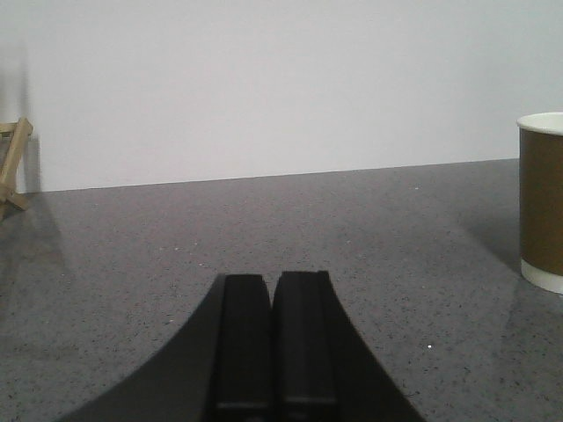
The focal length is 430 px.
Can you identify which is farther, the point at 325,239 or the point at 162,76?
the point at 162,76

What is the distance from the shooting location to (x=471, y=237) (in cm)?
45.9

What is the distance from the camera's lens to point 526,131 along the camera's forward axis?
0.339m

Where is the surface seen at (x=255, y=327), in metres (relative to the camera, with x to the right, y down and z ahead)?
(-0.003, 0.028, 0.091)

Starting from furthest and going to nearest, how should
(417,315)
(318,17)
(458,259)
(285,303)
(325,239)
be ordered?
(318,17), (325,239), (458,259), (417,315), (285,303)

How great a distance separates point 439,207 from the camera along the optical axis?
1.794ft

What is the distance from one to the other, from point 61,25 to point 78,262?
15.47 inches

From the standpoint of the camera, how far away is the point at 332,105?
697 millimetres

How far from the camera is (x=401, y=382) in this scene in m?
0.273

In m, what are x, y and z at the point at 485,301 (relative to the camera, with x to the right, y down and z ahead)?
(0.170, 0.085, 0.349)

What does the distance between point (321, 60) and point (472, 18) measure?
233 millimetres

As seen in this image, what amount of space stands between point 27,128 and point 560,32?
82.2 cm

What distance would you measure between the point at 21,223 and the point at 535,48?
0.788 m

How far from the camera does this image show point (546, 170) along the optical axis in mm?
329

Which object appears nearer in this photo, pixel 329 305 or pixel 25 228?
pixel 329 305

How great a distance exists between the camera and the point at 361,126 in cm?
70.7

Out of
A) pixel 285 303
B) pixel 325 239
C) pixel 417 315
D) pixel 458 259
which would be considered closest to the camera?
pixel 285 303

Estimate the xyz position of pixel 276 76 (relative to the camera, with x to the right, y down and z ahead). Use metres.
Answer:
(0.010, -0.183, 0.682)

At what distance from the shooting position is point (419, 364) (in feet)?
0.941

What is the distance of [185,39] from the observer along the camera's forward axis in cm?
66.3

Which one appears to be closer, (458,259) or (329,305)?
(329,305)

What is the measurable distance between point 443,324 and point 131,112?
0.556m

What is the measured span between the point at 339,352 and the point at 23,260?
1.581ft
